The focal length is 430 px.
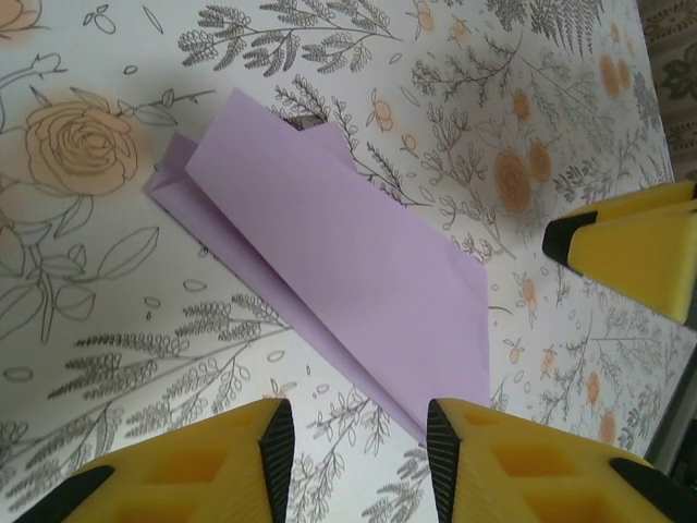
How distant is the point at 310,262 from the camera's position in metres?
0.153

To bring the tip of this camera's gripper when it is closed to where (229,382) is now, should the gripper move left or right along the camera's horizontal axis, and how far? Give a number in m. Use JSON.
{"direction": "left", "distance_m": 0.041}

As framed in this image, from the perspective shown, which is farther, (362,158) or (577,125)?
(577,125)

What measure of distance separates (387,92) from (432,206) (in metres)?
0.057

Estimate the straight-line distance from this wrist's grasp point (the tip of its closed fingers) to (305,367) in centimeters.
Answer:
6.3

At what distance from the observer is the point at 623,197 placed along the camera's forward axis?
18.9cm

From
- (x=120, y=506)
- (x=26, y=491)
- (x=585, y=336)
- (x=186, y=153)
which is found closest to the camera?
(x=120, y=506)

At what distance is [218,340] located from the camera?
13.5 cm

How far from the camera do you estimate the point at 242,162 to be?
0.140m

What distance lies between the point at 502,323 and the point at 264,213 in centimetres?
15.4

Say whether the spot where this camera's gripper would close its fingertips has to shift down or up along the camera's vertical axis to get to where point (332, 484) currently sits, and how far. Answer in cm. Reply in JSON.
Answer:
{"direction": "down", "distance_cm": 4.8}

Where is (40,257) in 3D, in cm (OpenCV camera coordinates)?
(-8.0, -0.1, 10.8)

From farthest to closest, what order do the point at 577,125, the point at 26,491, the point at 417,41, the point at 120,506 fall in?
the point at 577,125 → the point at 417,41 → the point at 26,491 → the point at 120,506

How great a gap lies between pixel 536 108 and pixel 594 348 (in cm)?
17.5

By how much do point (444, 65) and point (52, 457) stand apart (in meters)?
0.230

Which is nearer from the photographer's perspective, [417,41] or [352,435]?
[352,435]

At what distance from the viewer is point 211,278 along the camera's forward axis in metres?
0.135

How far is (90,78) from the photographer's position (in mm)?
118

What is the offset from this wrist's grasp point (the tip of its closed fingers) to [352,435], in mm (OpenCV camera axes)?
(-2, 33, 70)

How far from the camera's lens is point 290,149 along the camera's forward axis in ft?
0.481

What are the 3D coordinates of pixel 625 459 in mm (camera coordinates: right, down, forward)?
(42, 30, 64)

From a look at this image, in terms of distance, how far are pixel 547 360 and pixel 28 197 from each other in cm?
26.8

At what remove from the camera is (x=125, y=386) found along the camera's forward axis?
117mm

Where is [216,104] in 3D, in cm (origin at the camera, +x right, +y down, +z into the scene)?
(-4.6, -5.3, 14.1)

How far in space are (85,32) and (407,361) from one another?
0.156m

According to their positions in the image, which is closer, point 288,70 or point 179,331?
point 179,331

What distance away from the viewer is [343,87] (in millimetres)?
178
